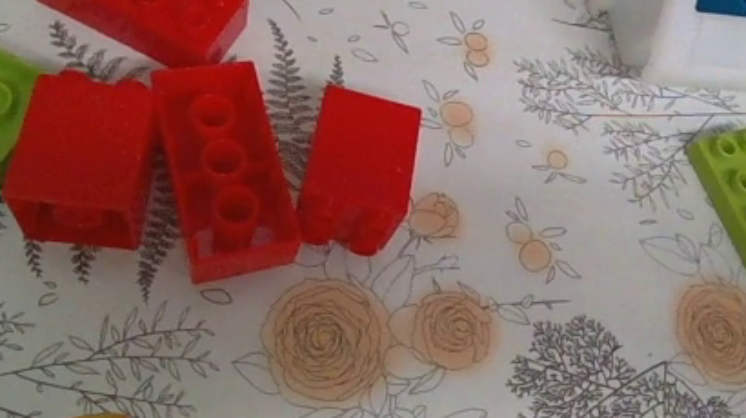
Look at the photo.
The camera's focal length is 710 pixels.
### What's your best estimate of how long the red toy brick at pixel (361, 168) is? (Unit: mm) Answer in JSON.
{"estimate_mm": 48}

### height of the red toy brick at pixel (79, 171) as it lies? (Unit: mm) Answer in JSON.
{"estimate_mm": 32}

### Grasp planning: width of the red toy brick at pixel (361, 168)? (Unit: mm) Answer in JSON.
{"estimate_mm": 31}

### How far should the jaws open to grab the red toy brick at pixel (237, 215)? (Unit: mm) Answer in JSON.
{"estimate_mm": 31}

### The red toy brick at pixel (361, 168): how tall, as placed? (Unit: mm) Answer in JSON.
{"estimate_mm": 32}

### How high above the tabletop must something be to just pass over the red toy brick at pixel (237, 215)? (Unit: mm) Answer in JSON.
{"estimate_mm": 24}

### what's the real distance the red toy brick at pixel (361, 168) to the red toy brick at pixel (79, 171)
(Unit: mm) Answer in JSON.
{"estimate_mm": 77}

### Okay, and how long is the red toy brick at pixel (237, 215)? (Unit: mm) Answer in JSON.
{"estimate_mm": 65}

